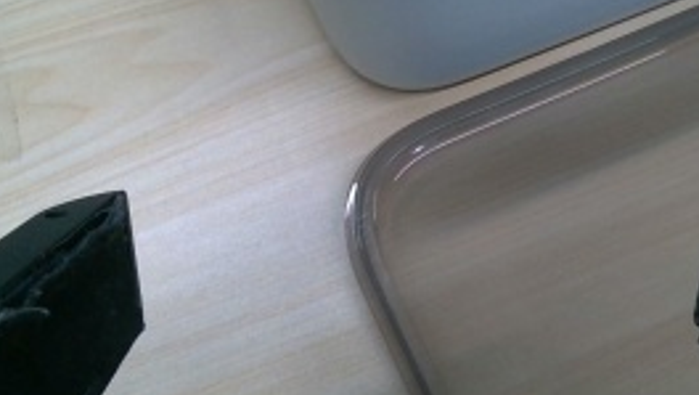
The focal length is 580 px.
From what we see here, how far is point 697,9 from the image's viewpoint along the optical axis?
187 millimetres

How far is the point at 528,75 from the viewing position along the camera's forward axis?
0.183m

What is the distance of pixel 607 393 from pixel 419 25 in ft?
0.354

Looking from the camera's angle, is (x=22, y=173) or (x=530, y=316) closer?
(x=530, y=316)

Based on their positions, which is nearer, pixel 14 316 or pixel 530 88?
pixel 14 316

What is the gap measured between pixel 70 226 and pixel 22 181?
0.122m

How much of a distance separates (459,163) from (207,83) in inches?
3.39

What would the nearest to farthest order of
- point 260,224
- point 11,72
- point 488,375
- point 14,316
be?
point 14,316
point 488,375
point 260,224
point 11,72

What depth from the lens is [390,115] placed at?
0.182 metres

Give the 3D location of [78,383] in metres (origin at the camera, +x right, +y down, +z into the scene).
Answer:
(-0.036, 0.025, 0.077)

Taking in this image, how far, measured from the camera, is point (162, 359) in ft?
0.517

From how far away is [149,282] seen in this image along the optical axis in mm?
167

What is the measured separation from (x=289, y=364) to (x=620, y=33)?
5.84 inches

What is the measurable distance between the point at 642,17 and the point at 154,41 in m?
0.165

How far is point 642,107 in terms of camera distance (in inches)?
6.89

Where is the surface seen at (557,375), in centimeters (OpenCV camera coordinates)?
(5.5, 4.7, 14.7)

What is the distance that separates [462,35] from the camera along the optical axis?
0.525ft

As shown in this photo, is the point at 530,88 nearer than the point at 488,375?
No

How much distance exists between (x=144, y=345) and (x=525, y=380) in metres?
0.103

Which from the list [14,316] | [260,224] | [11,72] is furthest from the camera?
[11,72]

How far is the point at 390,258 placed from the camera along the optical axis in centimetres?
16.3

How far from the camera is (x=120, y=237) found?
0.087m

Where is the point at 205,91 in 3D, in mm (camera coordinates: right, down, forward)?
(-47, -35, 191)
